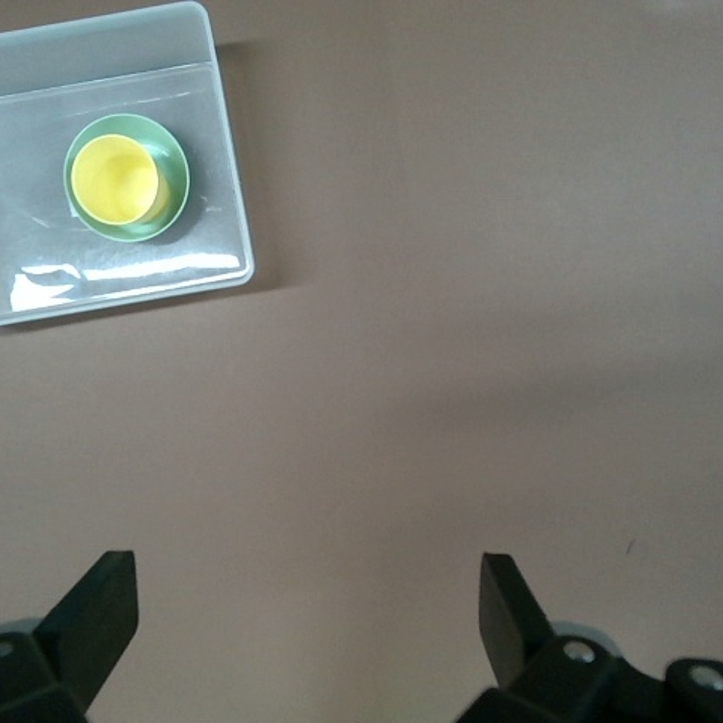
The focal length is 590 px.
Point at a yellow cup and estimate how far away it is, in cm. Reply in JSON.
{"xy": [118, 181], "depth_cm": 54.1}
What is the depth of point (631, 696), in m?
0.099
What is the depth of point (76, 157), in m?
0.514
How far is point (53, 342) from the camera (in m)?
0.617
